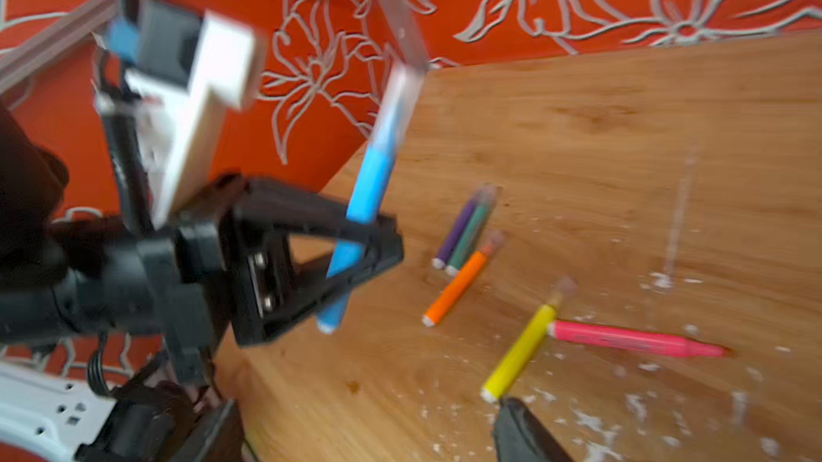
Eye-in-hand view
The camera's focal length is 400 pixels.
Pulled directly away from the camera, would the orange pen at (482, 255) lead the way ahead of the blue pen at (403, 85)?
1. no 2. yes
2
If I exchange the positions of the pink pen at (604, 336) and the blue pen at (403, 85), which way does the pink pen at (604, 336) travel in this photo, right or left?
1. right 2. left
2
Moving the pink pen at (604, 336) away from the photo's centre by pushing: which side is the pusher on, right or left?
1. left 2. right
1
